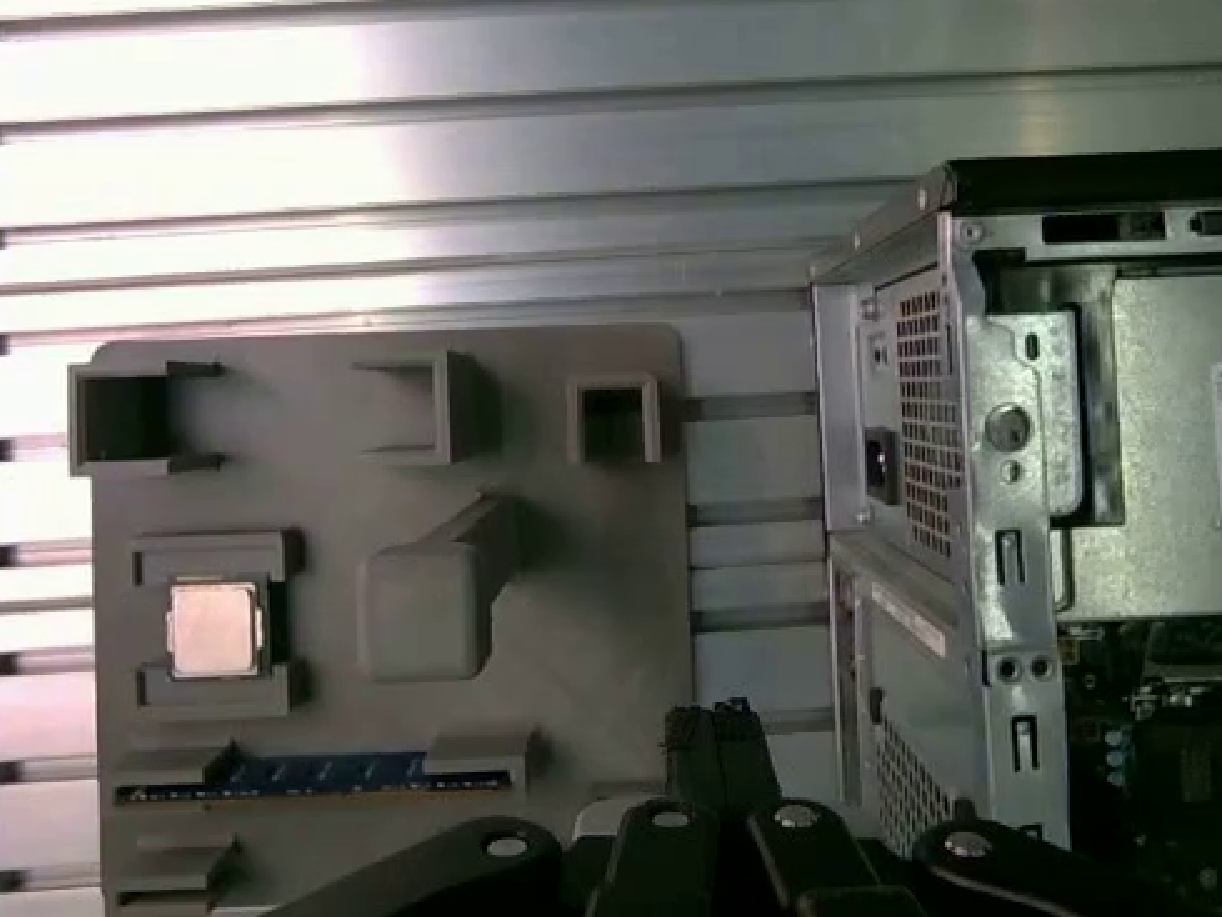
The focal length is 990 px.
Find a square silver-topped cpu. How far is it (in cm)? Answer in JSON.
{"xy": [216, 618], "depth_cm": 34.9}
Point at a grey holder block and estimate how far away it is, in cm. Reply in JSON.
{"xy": [426, 593], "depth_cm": 22.6}
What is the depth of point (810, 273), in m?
0.37
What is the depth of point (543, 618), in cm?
36.5
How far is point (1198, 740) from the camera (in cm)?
35.6
